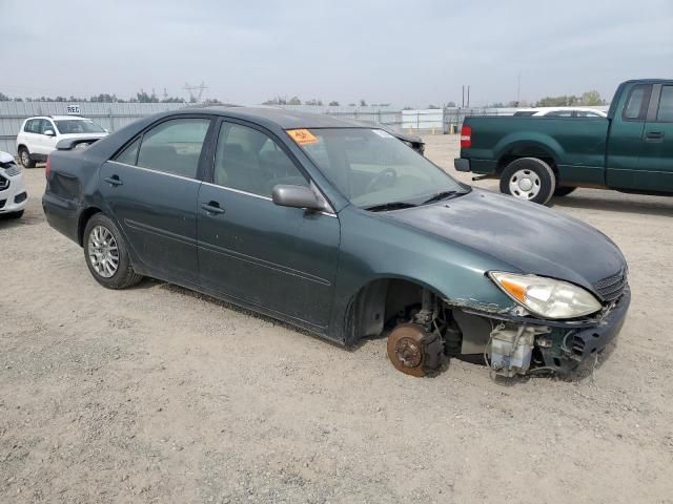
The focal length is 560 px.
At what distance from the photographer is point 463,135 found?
9.27 m

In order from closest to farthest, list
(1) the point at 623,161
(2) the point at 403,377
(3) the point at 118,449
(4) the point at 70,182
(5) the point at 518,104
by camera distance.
(3) the point at 118,449 → (2) the point at 403,377 → (4) the point at 70,182 → (1) the point at 623,161 → (5) the point at 518,104

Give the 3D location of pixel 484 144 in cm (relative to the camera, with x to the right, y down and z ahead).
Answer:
(237, -173, 899)

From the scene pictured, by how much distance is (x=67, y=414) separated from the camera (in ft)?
10.00

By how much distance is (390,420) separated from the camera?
2.99m

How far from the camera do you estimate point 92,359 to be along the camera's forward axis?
368cm

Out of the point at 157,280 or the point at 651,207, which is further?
the point at 651,207

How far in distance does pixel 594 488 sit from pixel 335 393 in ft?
4.62

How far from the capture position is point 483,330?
3246mm

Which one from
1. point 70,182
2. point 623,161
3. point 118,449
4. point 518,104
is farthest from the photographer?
point 518,104

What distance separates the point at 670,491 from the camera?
8.02 feet

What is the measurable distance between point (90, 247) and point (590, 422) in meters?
4.14

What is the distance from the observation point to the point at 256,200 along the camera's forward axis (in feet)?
12.3

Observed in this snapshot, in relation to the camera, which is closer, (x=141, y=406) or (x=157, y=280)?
(x=141, y=406)

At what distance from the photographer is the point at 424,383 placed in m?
3.34

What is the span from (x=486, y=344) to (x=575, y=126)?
609 centimetres

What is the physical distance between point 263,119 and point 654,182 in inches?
247

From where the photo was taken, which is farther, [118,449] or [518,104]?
[518,104]

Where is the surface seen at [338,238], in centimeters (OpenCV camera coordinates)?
(1, -8, 335)

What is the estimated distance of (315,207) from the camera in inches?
135

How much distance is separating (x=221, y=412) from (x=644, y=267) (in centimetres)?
458

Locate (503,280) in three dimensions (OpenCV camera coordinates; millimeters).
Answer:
(876, 152, 2951)

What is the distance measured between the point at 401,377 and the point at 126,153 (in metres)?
2.92
